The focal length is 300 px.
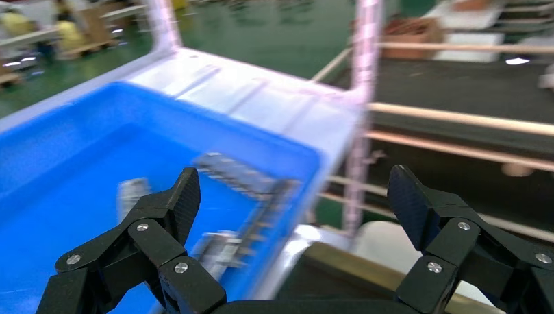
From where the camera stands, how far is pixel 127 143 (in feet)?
1.49

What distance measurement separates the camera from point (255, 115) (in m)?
0.54

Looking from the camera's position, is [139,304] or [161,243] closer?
[161,243]

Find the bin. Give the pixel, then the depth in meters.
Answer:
(53, 164), 0.407 meters

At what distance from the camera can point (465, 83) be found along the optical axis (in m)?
1.25

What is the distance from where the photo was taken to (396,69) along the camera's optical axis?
57.05 inches

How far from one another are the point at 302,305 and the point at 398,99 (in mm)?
1271

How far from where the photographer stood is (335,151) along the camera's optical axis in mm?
456

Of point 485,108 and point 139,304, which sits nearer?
point 139,304

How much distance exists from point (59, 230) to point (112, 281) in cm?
30.7

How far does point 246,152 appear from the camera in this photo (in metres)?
0.40

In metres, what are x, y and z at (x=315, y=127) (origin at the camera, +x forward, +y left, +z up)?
(0.509, -0.065, 0.051)

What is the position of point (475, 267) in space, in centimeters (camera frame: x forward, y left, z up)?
(10.0, -6.7, -3.8)

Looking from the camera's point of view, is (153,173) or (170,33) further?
(170,33)

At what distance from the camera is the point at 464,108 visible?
1.10 metres

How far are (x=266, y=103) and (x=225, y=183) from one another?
226mm

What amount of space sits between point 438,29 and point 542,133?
106.4 cm

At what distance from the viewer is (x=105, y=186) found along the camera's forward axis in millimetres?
386
